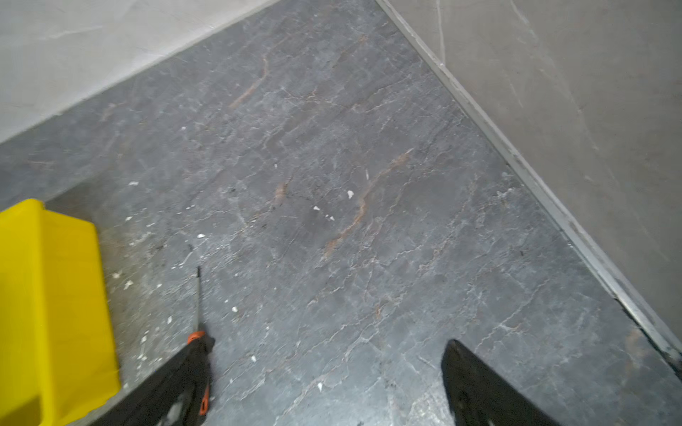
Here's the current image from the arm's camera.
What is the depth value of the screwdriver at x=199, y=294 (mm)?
300 mm
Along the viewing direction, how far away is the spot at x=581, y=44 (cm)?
23 cm
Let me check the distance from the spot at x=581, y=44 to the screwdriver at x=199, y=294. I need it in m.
0.48 m
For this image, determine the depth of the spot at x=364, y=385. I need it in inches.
10 in
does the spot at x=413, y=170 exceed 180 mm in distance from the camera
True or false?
true
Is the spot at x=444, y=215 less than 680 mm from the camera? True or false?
true
